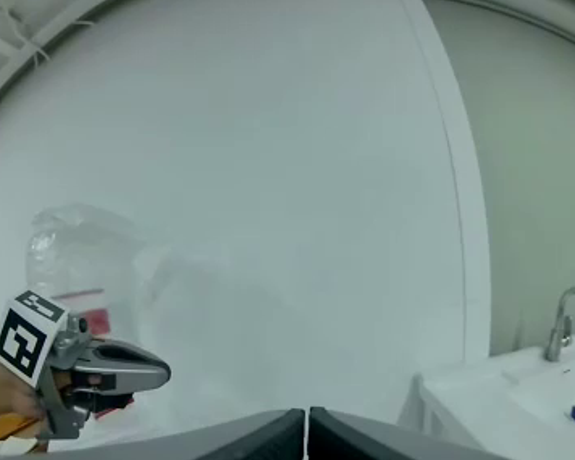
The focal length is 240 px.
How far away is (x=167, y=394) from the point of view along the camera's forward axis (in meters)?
0.665

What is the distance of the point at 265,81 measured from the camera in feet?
2.609

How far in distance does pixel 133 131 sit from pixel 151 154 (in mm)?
149

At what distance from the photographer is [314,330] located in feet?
2.099

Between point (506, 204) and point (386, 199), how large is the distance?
55.3cm

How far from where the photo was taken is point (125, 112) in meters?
0.872

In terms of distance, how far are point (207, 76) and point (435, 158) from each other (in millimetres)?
804

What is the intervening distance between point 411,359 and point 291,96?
88.6cm

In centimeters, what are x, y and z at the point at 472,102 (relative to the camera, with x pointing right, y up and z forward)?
(73.5, 57.5, 84.4)

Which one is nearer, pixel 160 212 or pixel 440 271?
pixel 440 271

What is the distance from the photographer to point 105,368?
0.671 feet

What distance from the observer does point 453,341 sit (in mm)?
574

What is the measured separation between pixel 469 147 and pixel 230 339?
0.956 m

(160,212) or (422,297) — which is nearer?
(422,297)

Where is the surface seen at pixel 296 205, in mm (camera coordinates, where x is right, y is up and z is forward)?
(25, 69, 706)

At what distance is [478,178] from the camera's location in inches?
25.61

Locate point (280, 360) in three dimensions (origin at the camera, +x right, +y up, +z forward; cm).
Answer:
(-2.7, -37.3, 63.8)

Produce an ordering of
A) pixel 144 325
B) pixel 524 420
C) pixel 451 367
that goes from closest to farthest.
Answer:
pixel 524 420, pixel 451 367, pixel 144 325

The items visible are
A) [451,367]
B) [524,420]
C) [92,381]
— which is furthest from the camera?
[451,367]

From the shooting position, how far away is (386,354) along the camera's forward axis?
23.53 inches

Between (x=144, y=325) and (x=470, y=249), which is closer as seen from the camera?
(x=470, y=249)

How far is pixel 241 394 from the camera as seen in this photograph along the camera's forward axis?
634 millimetres

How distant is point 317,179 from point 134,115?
2.419ft
